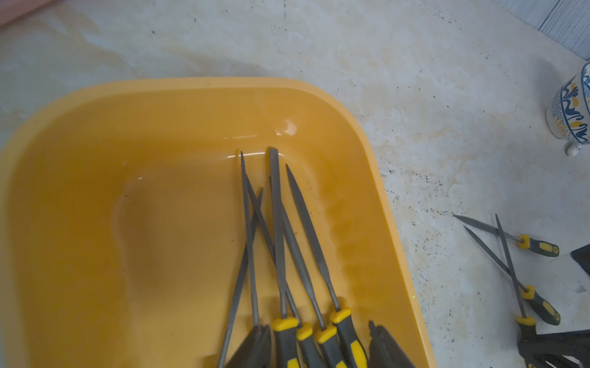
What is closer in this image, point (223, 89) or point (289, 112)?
point (223, 89)

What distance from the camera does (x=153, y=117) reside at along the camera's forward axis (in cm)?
12.0

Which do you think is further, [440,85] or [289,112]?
[440,85]

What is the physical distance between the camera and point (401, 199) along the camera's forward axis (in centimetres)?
22.5

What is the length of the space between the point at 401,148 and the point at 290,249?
0.521 ft

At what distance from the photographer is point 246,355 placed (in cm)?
7.2

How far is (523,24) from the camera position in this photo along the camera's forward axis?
0.41m

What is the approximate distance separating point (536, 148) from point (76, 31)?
548 millimetres

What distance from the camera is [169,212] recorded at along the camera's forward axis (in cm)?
15.3

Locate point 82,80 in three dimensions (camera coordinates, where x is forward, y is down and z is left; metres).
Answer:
(0.158, -0.061, 0.133)

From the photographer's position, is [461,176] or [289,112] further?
[461,176]

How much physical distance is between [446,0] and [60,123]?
45.5cm

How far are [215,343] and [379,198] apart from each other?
0.13 m

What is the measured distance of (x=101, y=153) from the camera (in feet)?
0.39

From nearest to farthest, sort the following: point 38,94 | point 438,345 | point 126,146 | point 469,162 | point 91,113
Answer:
point 91,113, point 126,146, point 38,94, point 438,345, point 469,162

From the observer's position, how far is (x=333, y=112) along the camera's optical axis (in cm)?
14.2

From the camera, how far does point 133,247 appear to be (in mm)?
141

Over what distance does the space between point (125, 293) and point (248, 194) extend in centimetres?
8.9

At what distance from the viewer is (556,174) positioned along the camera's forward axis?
1.127 feet

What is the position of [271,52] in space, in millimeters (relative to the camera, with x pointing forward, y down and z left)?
(212, -109, 20)

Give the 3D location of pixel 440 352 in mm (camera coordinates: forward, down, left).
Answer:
(200, 149, -138)

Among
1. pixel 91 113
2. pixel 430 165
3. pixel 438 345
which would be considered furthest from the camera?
pixel 430 165

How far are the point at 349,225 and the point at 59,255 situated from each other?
0.500ft
